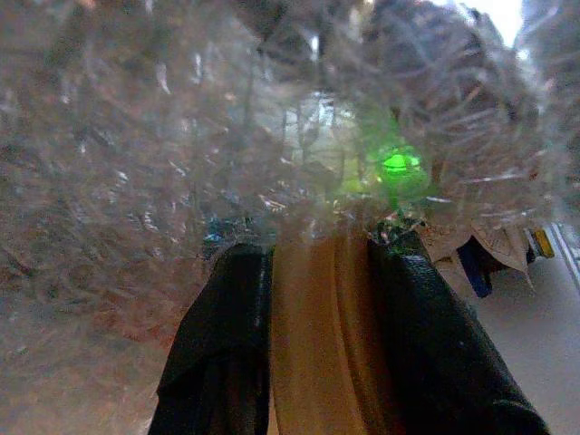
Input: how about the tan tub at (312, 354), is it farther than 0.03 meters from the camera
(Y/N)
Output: Y.
